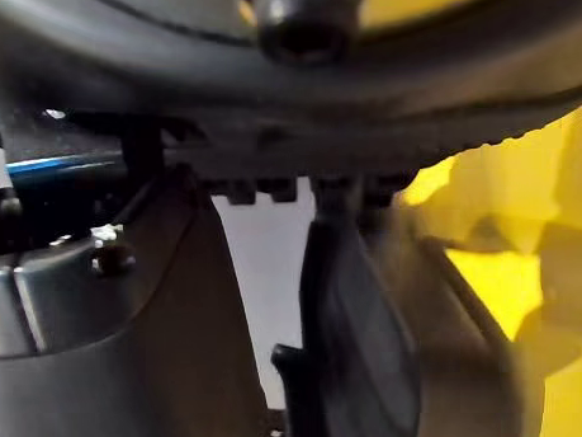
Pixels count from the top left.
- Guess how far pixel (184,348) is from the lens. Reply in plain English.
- About 6.0 centimetres from the camera.
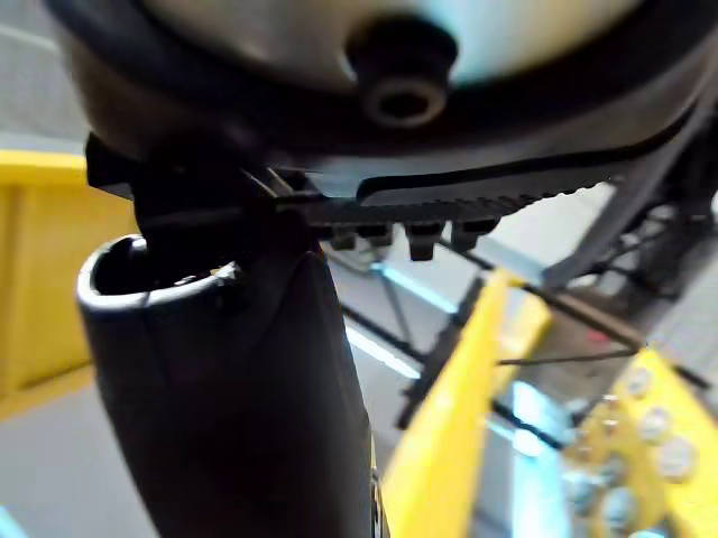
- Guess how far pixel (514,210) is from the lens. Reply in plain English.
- About 7.5 centimetres from the camera.
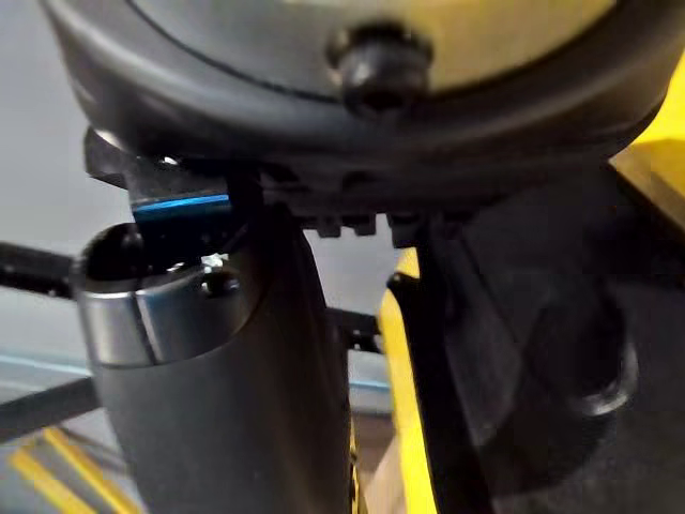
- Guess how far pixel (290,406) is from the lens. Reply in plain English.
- About 6.3 centimetres from the camera.
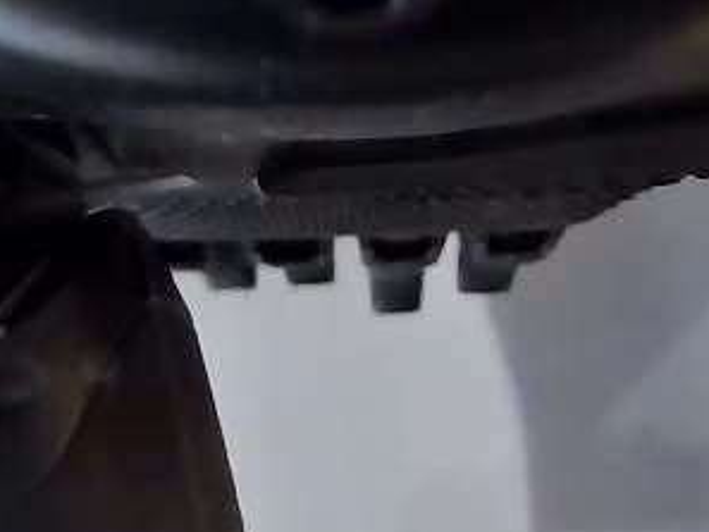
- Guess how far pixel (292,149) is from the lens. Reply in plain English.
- About 7.1 centimetres from the camera.
